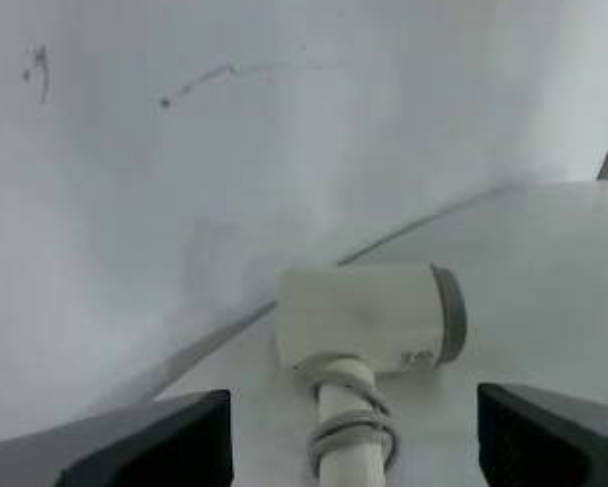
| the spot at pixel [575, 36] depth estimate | 0.29 m. |
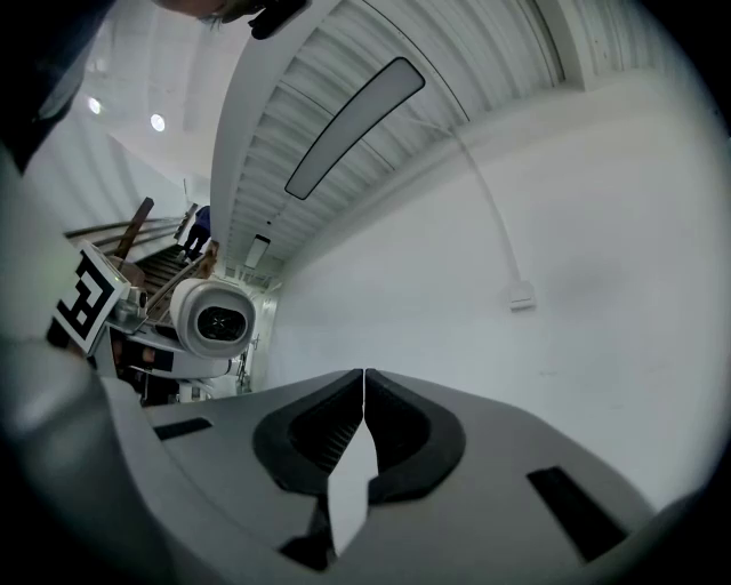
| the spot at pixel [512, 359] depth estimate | 0.44 m. |
